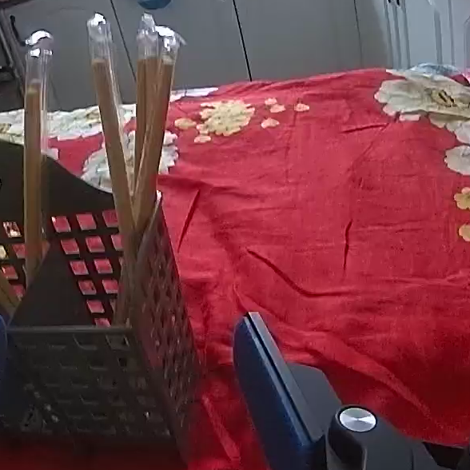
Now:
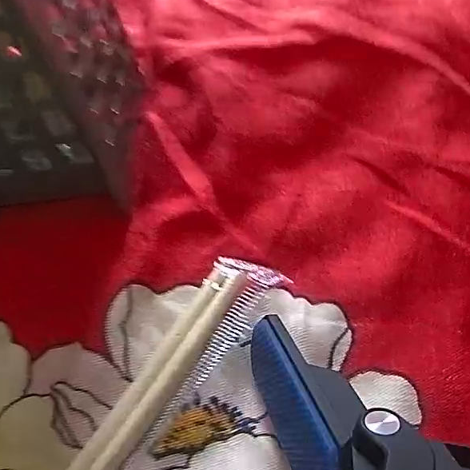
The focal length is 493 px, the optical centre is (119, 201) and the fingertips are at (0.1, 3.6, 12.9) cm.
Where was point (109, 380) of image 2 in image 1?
out of view
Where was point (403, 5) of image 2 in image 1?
[380, 331]
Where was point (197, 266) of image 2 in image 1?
out of view
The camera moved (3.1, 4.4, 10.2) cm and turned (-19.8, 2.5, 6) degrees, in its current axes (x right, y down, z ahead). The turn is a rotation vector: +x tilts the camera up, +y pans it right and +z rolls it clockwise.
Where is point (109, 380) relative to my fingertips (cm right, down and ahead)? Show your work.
Same point in image 1: out of view, so can't triangulate
Estimated depth ≈ 12.5 cm
Right of the camera ≈ -0.3 cm
Down from the camera ≈ 4.8 cm
From the fingertips = (right, down, depth) - fingertips = (-0.3, 4.8, 12.5) - (0.1, 3.6, 12.9) = (-0.4, 1.2, -0.4) cm
Between the fingers? yes
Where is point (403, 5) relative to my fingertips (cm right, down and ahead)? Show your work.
Same point in image 1: (380, 331)
Lens distortion: too large to triangulate
Estimated depth ≈ 14.9 cm
Right of the camera ≈ 10.5 cm
Down from the camera ≈ -7.2 cm
From the fingertips = (right, down, depth) - fingertips = (10.5, -7.2, 14.9) - (0.1, 3.6, 12.9) = (10.4, -10.8, 2.0) cm
Between the fingers? no
